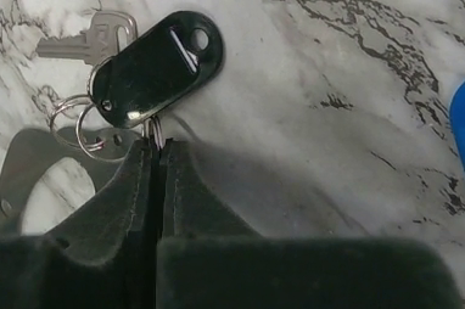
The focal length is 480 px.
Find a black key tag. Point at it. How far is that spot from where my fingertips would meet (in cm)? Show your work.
Where the fingertips would meet: at (167, 151), depth ~ 14.9 cm
Black key tag: at (175, 57), depth ~ 14.0 cm
Ahead = object depth - fingertip depth = 14.0 - 14.9 = -0.9 cm
Right of the fingertips ~ 0.3 cm
Down from the fingertips ~ -2.9 cm
Straight-line distance = sqrt(ahead**2 + right**2 + down**2) = sqrt((-0.9)**2 + 0.3**2 + (-2.9)**2) = 3.1 cm
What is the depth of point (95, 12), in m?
0.16
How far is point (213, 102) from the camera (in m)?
0.14
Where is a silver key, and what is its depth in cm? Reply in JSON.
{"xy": [94, 45], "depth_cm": 16.7}
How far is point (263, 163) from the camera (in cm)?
13.7
